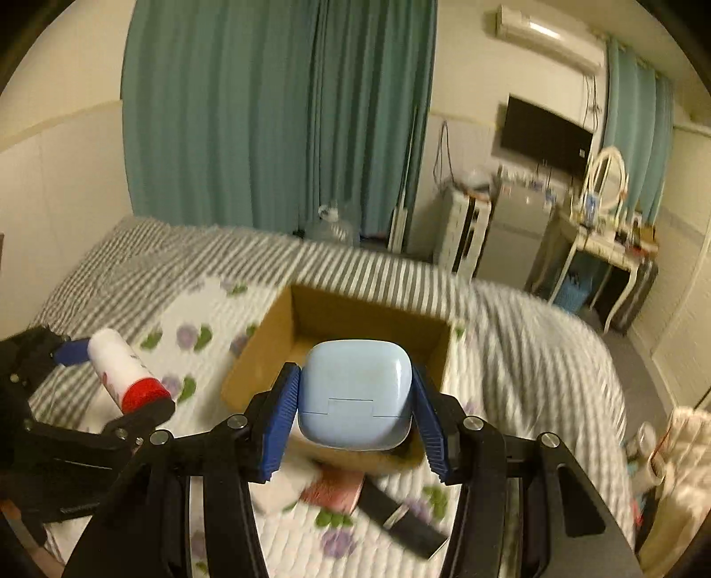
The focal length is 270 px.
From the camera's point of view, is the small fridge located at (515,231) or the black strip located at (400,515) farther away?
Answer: the small fridge
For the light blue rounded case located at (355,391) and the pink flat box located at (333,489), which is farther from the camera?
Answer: the pink flat box
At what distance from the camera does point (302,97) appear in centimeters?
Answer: approximately 166.5 cm
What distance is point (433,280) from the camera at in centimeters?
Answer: approximately 55.7 cm
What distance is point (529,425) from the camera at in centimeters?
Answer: approximately 28.0 cm
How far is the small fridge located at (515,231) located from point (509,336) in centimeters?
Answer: approximately 143.7 cm
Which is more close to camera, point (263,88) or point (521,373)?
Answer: point (521,373)
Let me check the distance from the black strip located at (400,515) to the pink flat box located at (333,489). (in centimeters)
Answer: approximately 8.4 cm
